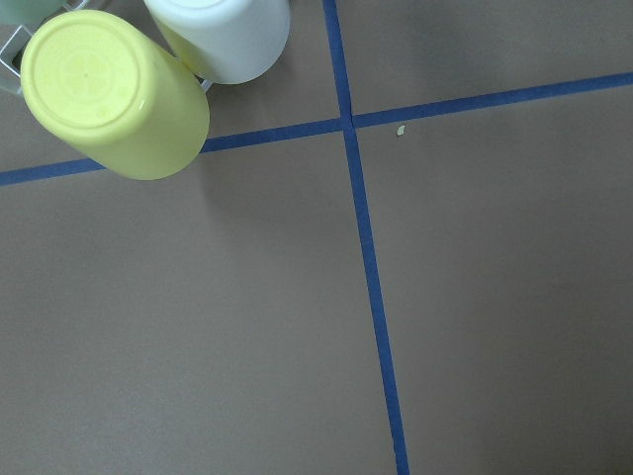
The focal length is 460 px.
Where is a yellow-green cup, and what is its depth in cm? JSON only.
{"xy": [102, 86], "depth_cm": 19.3}
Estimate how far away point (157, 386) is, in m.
0.360
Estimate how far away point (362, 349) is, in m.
0.363
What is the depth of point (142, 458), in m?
0.363
